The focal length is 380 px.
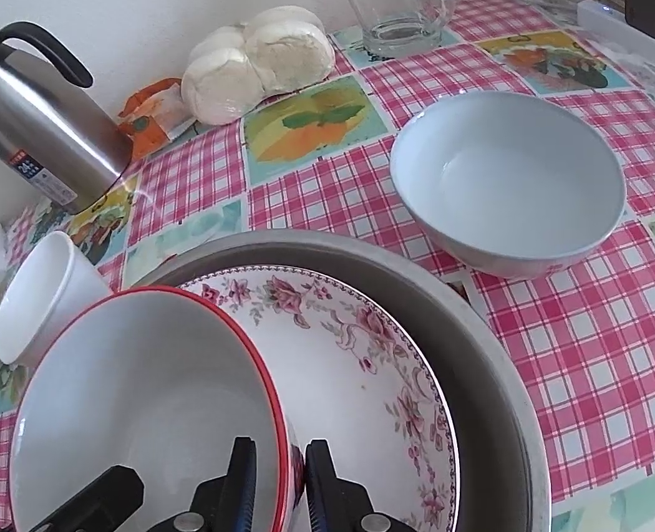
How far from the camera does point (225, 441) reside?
0.133 metres

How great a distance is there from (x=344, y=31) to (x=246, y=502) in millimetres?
502

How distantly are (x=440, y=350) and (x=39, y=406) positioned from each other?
154mm

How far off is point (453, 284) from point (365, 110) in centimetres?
17.8

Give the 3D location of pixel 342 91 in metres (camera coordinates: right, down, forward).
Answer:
(0.018, -0.163, 0.331)

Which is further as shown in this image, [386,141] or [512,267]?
[386,141]

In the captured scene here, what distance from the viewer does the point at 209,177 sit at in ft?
1.065

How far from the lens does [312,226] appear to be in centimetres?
25.0

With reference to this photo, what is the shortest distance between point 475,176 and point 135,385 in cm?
19.8

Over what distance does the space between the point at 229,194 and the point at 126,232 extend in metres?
0.117

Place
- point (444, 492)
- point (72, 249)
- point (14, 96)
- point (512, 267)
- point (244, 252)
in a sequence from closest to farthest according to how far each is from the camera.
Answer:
point (444, 492)
point (512, 267)
point (244, 252)
point (72, 249)
point (14, 96)

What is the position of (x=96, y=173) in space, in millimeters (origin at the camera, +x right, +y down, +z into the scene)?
(-265, -125, 388)

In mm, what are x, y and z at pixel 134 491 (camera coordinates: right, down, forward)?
(-73, 83, 113)

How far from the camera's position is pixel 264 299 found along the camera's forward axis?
17.1cm

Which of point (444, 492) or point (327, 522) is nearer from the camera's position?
point (327, 522)

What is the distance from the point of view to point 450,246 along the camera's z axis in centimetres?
15.3

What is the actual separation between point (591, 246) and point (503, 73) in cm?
23.3

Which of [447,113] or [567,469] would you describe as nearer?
[567,469]

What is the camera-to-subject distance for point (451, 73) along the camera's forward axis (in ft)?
0.986

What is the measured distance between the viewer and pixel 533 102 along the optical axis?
0.592 feet

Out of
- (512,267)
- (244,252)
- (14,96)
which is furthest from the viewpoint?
(14,96)

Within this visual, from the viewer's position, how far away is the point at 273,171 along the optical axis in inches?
11.72

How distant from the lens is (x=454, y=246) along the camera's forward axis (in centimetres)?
15.0
